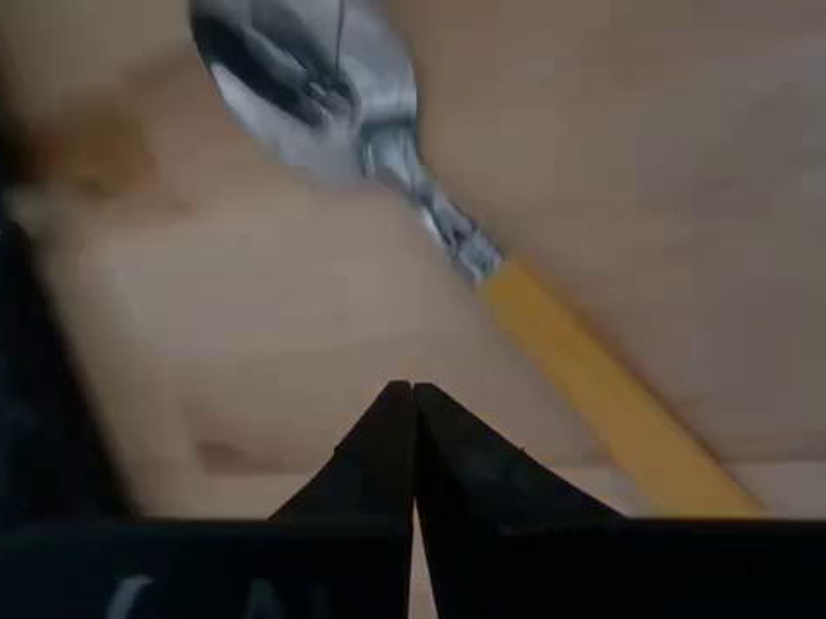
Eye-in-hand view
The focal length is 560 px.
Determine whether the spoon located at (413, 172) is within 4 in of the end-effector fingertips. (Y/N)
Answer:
Y
